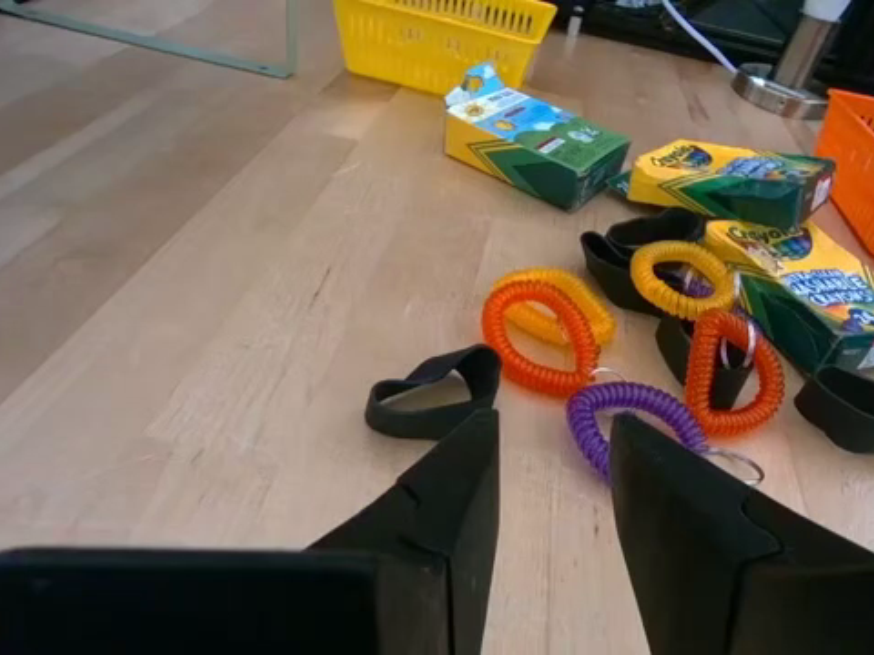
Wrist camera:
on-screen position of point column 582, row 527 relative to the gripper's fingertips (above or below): Below.
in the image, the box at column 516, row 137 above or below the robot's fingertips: Above.
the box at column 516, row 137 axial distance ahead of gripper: 0.335 m.
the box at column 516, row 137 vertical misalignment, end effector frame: 0.043 m up.
